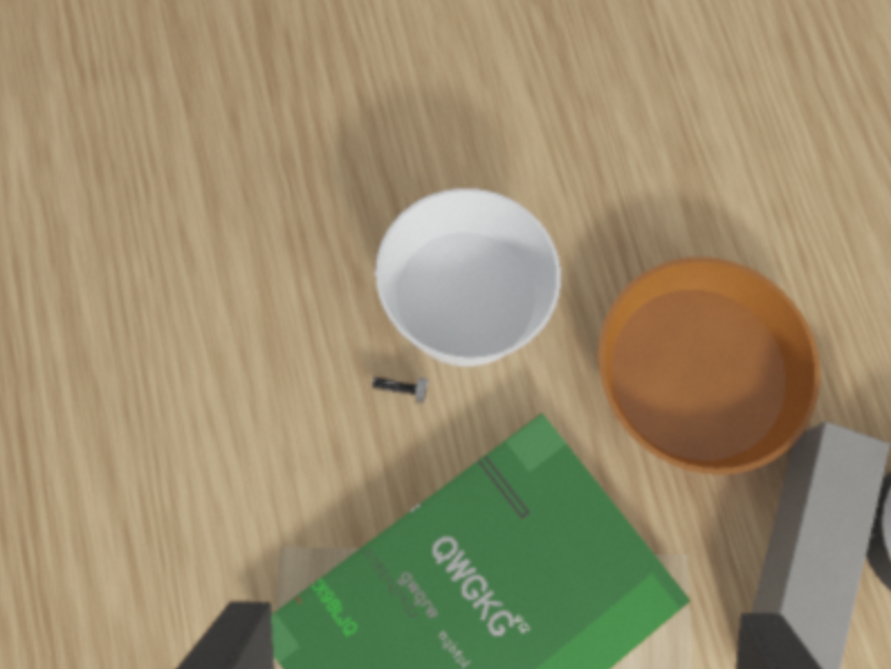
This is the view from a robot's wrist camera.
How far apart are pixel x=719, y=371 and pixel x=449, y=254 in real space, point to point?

6.8 inches

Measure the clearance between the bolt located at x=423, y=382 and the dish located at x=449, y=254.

0.5 inches

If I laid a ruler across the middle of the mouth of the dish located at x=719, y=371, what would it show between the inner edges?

4.8 inches

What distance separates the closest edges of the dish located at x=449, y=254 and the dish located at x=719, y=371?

1.3 inches

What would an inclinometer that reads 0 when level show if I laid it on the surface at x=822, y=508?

0 degrees

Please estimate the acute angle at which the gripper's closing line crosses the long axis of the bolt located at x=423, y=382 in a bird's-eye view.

8 degrees

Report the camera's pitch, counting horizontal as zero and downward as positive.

71 degrees

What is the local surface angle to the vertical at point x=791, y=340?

24 degrees

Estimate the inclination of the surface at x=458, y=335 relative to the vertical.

90 degrees

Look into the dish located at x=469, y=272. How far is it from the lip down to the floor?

1.3 inches

